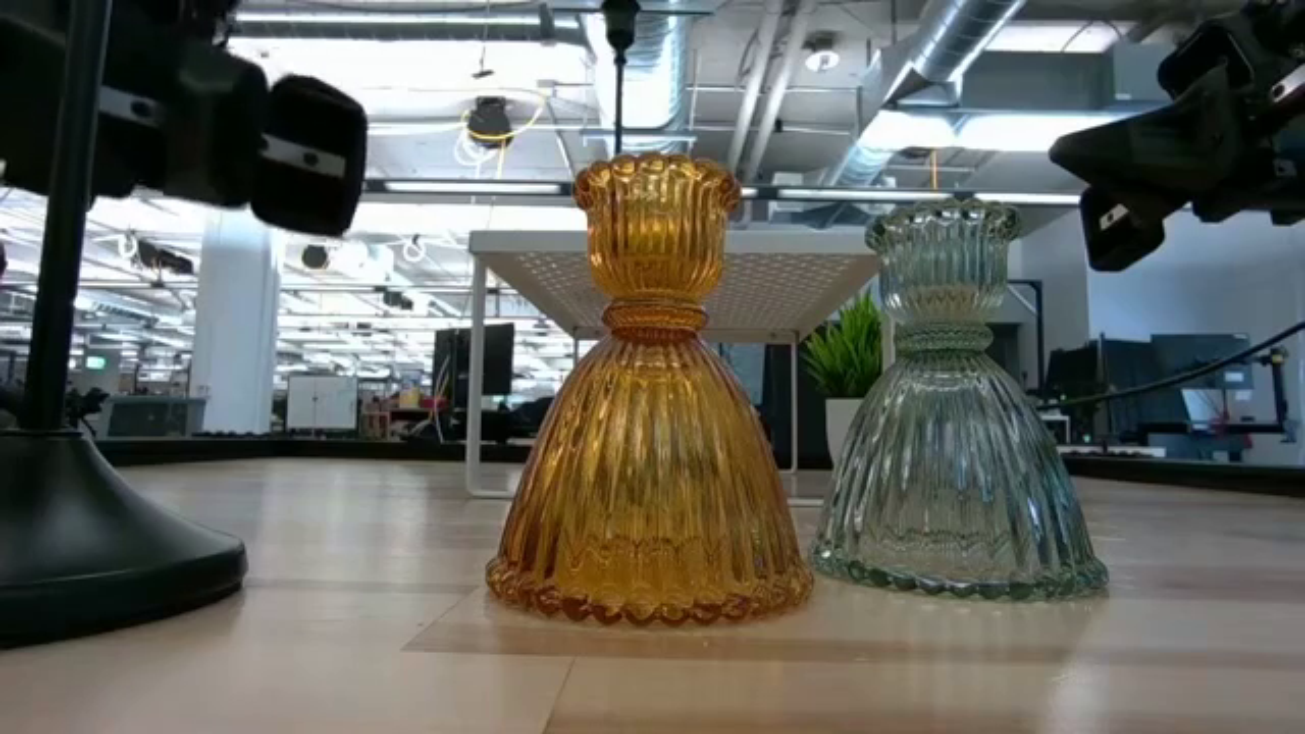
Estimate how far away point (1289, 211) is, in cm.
36.6
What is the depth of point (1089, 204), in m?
0.454
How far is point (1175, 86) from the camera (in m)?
0.399
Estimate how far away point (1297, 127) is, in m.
0.337
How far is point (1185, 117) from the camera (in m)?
0.349
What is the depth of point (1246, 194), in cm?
35.1
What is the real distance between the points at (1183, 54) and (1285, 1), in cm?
5.0
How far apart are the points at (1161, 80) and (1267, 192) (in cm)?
10.1
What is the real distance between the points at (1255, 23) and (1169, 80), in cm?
5.0
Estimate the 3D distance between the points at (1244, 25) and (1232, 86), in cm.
3.1
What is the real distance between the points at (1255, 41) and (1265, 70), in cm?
1.7
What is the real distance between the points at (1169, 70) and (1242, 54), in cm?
4.5
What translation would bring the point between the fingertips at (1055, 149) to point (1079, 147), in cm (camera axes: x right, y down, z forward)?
0.9, 0.1, -0.7
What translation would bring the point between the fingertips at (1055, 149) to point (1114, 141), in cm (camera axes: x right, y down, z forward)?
2.5, -0.1, -1.2
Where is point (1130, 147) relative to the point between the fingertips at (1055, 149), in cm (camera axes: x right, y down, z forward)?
3.1, 0.4, -1.5
